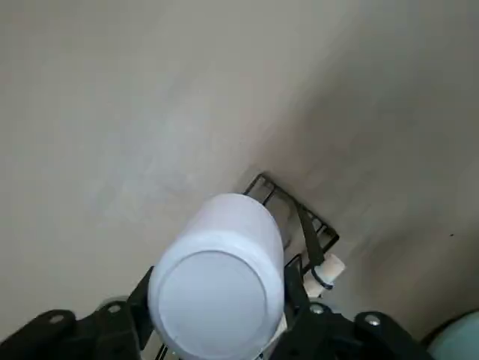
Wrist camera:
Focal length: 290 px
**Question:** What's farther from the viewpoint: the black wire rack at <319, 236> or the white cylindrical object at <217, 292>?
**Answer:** The black wire rack.

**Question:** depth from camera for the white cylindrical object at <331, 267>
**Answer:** 20.8 cm.

